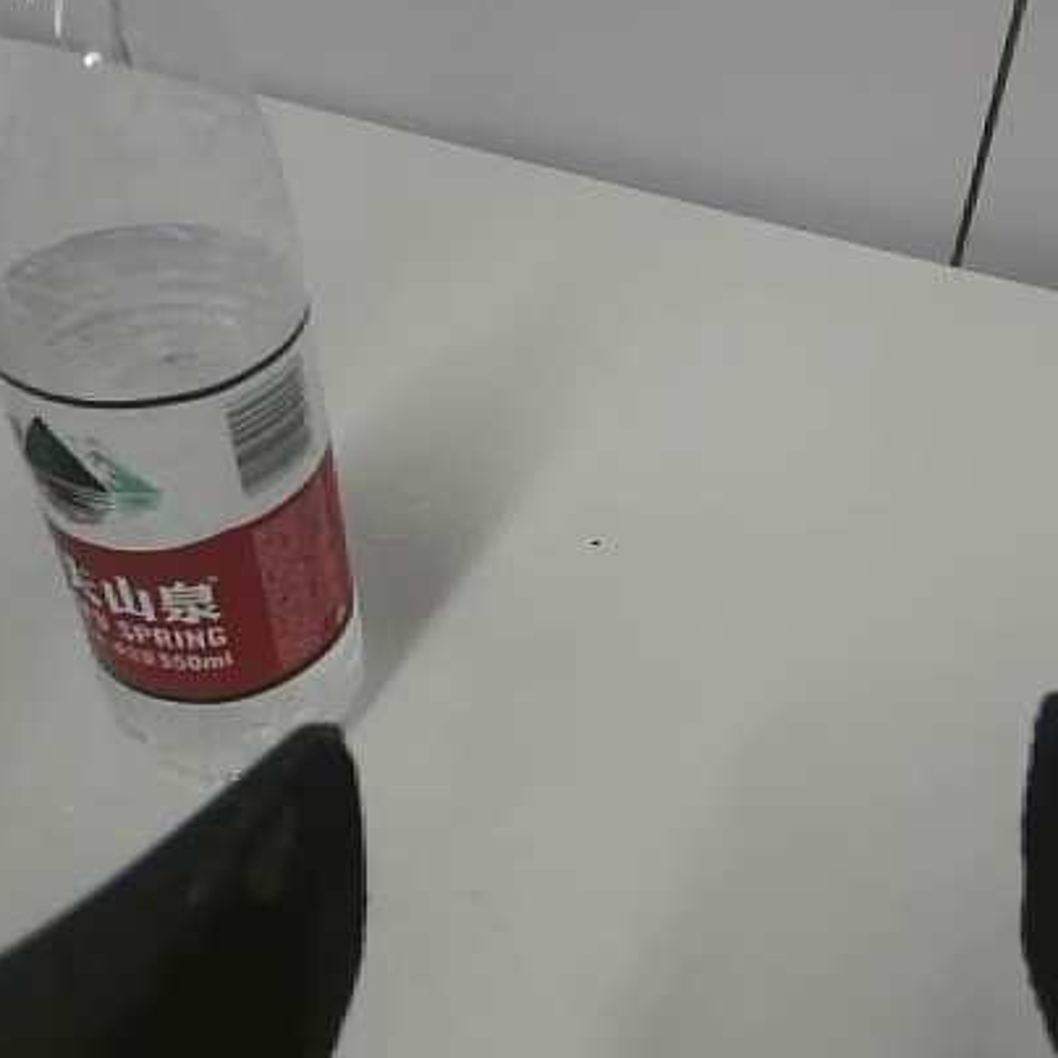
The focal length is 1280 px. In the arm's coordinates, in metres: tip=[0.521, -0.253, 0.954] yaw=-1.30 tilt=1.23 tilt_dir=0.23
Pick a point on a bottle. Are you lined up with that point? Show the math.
Bottle: pixel (111, 197)
Spot straight below the gripper: below the image
Gap right in the image ≈ -0.098 m
Gap up in the image ≈ 0.139 m
Image right, in the arm's axes = (cos(yaw), sin(yaw)) = (cos(-1.30), sin(-1.30)) = (0.267, -0.964)
Image up, in the arm's axes = (-sin(yaw), cos(yaw)) = (0.964, 0.267)
Move = gap right * image right + gap up * image up = -0.098 * (0.267, -0.964) + 0.139 * (0.964, 0.267) = (0.108, 0.132) m
Goal = tip + move = (0.521, -0.253) + (0.108, 0.132) = (0.629, -0.121) m
Length of the move = sqrt(0.108^2 + 0.132^2) = 0.171 m
Lined up (within 0.02 m)? 0.171 >= 0.02, so no
